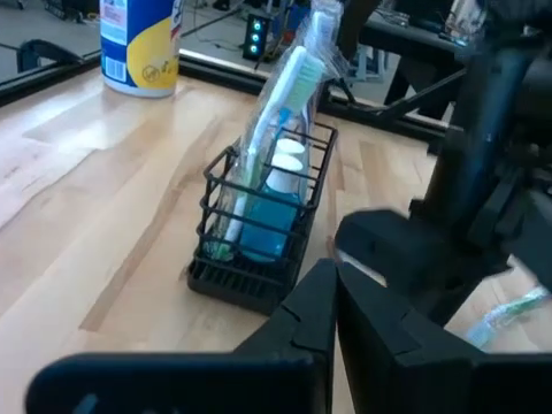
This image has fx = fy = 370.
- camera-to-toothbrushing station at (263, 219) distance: 10.6 inches
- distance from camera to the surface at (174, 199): 15.4 inches
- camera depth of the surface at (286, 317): 2.8 inches
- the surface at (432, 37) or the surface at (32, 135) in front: the surface at (32, 135)
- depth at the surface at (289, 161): 11.1 inches
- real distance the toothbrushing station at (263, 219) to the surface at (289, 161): 1.9 inches
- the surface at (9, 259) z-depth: 11.6 inches
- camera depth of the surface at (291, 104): 7.1 inches
